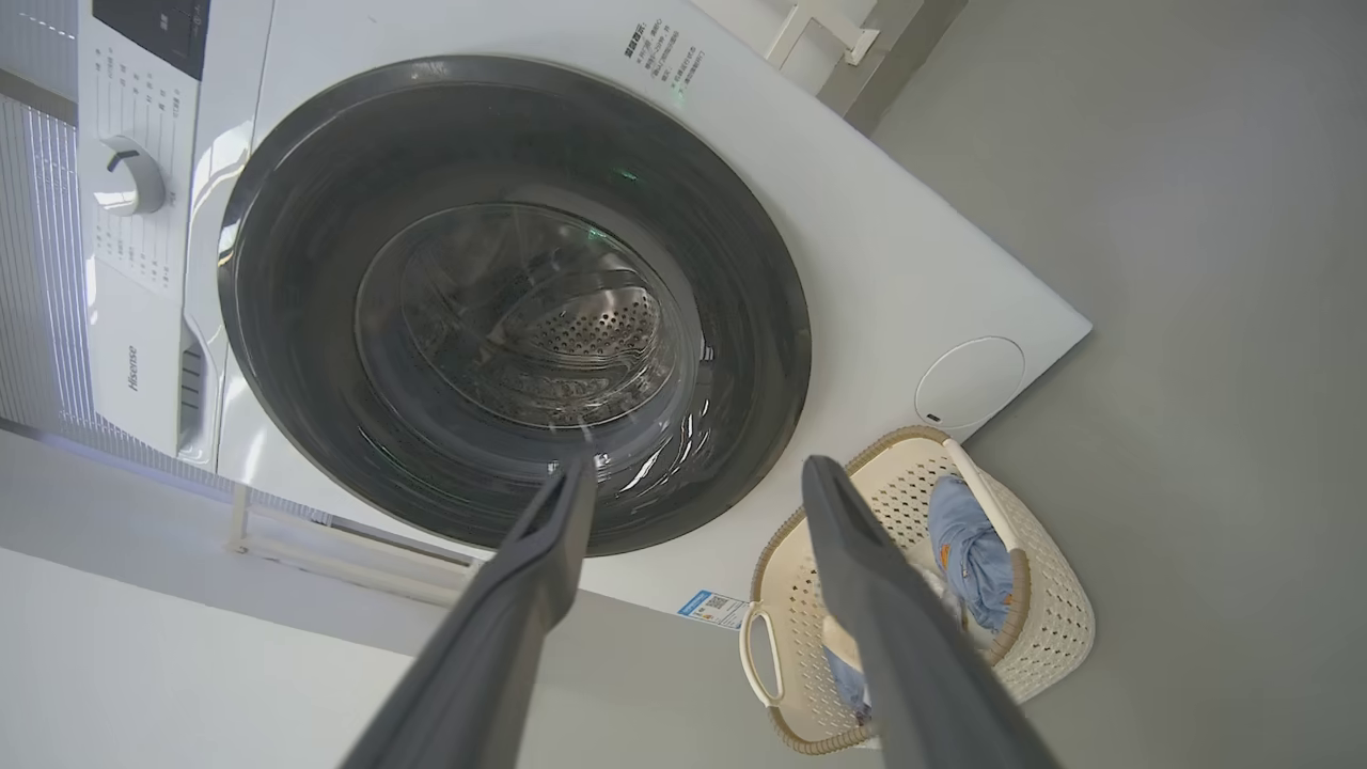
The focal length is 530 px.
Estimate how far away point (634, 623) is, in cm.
103.7
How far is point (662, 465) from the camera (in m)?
0.509
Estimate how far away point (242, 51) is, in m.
0.310
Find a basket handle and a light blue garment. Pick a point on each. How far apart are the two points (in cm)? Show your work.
Basket handle: pixel (752, 612), depth ≈ 54.9 cm
Light blue garment: pixel (970, 551), depth ≈ 43.3 cm
Difference in the image plane ≈ 19.3 cm
Depth difference = 54.9 - 43.3 = 11.6 cm
Straight-line distance = √(difference in the image plane² + depth difference²) = √(19.3² + 11.6²) = 22.5 cm
